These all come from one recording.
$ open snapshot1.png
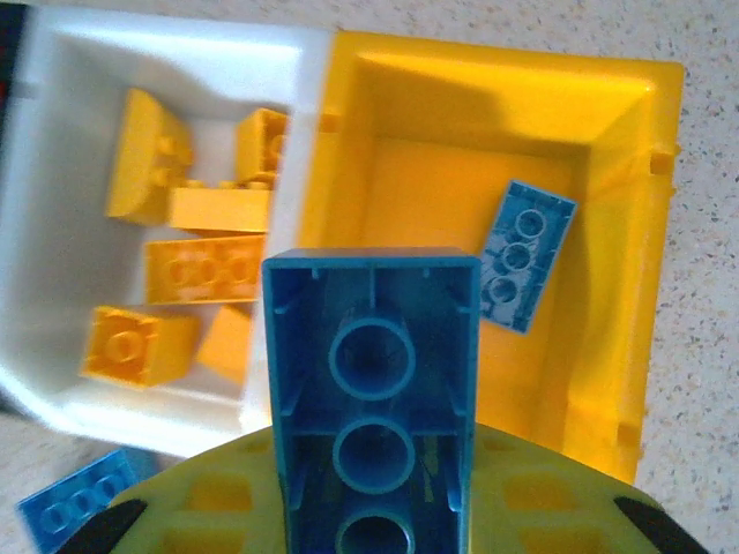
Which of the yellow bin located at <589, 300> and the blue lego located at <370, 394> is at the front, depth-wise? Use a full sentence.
In the comparison between the yellow bin located at <589, 300> and the blue lego located at <370, 394>, the closer to the camera is the blue lego.
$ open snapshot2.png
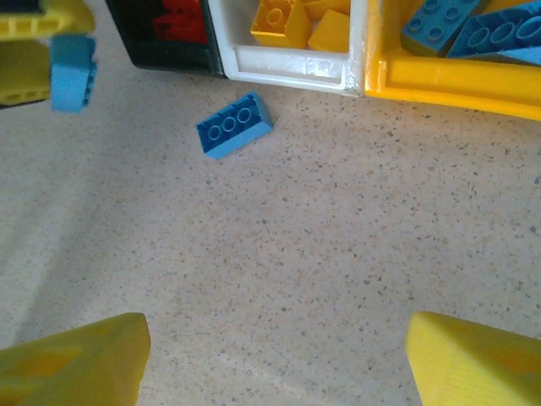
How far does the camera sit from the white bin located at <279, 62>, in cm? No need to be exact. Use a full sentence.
The range from the camera to the white bin located at <279, 62> is 25 cm.
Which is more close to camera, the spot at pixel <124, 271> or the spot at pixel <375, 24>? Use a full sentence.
Between the spot at pixel <124, 271> and the spot at pixel <375, 24>, the lens is nearest to the spot at pixel <375, 24>.
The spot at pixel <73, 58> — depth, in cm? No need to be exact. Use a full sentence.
From the lens, the spot at pixel <73, 58> is about 20 cm away.
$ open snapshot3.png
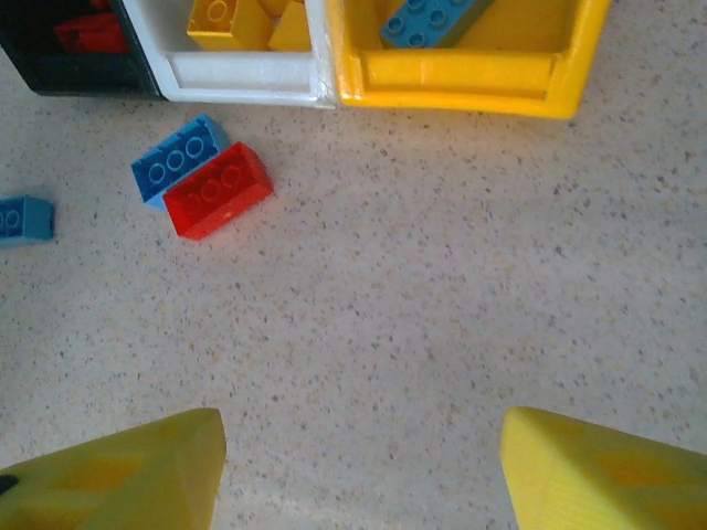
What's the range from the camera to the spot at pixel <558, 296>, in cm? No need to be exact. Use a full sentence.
The z-distance from the camera to the spot at pixel <558, 296> is 22 cm.
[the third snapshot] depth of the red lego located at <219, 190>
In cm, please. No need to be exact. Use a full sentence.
Seen from the camera, the red lego located at <219, 190> lies at a depth of 26 cm.
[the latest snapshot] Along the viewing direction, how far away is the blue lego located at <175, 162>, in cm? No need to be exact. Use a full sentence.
The picture puts the blue lego located at <175, 162> at a depth of 28 cm.
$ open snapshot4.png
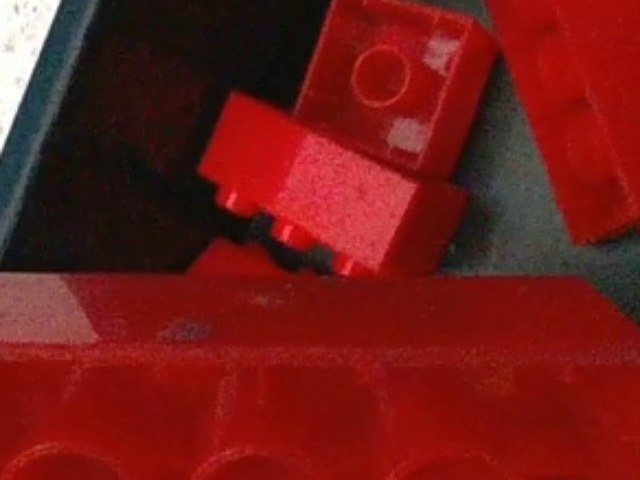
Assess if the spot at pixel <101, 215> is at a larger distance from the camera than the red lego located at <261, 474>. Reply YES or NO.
YES
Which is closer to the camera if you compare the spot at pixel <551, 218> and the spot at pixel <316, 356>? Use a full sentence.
The spot at pixel <551, 218> and the spot at pixel <316, 356> differ in depth, and the closer of them is the spot at pixel <316, 356>.
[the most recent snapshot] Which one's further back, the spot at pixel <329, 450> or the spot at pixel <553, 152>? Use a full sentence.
Between the spot at pixel <553, 152> and the spot at pixel <329, 450>, the one that lies farther from the camera is the spot at pixel <553, 152>.
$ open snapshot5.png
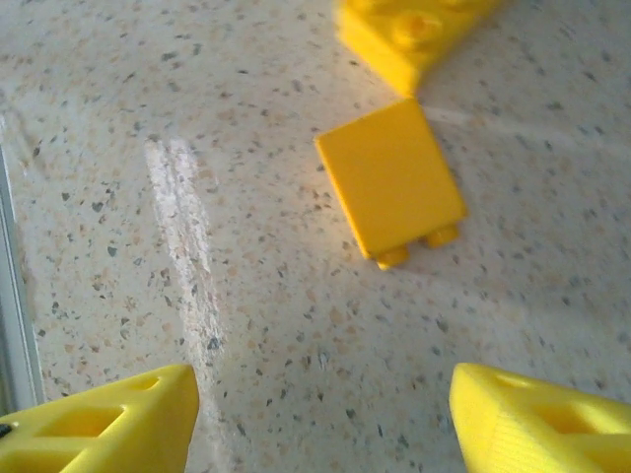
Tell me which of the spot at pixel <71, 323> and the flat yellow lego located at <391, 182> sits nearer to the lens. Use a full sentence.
Between the spot at pixel <71, 323> and the flat yellow lego located at <391, 182>, the one that comes first in depth is the flat yellow lego located at <391, 182>.
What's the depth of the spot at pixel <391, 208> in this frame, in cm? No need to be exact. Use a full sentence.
From the lens, the spot at pixel <391, 208> is about 11 cm away.
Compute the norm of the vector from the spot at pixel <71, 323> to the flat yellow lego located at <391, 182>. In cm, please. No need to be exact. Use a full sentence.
The 3D distance between the spot at pixel <71, 323> and the flat yellow lego located at <391, 182> comes to 12 cm.
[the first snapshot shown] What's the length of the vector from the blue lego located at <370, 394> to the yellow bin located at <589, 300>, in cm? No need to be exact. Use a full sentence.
The Euclidean distance from the blue lego located at <370, 394> to the yellow bin located at <589, 300> measures 14 cm.
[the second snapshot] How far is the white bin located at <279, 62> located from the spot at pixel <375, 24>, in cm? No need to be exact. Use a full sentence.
The straight-line distance between the white bin located at <279, 62> and the spot at pixel <375, 24> is 8 cm.
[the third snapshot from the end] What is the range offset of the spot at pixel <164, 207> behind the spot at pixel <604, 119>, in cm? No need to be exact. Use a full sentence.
From the camera, the spot at pixel <164, 207> is more distant than the spot at pixel <604, 119> by 7 cm.
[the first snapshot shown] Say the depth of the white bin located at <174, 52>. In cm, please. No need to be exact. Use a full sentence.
Measured from the camera, the white bin located at <174, 52> is 18 cm away.
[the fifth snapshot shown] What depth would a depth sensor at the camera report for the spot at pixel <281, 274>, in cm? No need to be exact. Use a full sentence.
The picture puts the spot at pixel <281, 274> at a depth of 13 cm.
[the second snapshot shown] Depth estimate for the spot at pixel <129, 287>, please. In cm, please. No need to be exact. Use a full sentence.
The spot at pixel <129, 287> lies at roughly 34 cm from the camera.
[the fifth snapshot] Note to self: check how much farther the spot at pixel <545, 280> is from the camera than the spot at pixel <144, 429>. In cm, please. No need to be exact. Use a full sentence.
Compared with the spot at pixel <144, 429>, the spot at pixel <545, 280> is farther from the lens by 5 cm.
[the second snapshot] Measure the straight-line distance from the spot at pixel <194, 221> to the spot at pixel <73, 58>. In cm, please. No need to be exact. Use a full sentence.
The vector from the spot at pixel <194, 221> to the spot at pixel <73, 58> has a length of 17 cm.
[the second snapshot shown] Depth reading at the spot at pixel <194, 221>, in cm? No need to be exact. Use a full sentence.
The distance between the lens and the spot at pixel <194, 221> is 32 cm.
